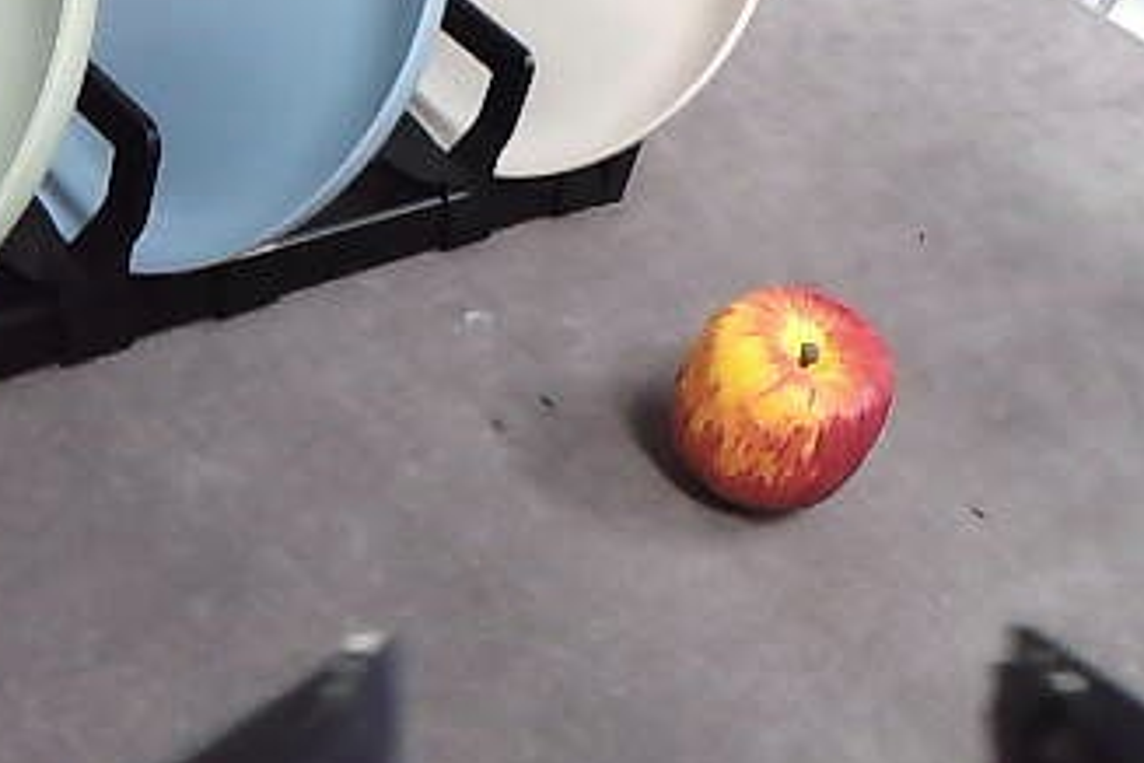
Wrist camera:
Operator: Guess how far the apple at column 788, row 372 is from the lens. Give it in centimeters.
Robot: 51.5 centimeters
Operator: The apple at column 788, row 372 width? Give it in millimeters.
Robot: 68 millimeters
